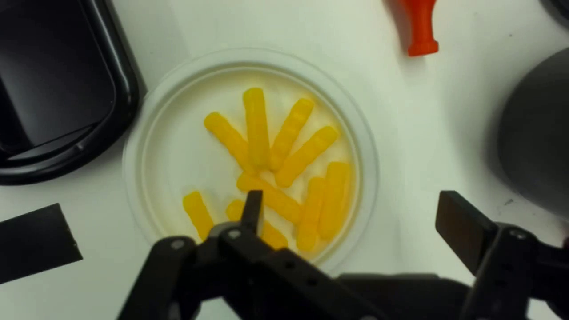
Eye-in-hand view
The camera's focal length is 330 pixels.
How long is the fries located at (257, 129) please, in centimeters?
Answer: 5.4
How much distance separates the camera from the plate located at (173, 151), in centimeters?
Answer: 23.8
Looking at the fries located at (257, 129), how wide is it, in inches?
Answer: 0.6
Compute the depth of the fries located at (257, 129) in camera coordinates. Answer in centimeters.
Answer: 22.0
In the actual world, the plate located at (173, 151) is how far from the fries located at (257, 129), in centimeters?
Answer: 6.7
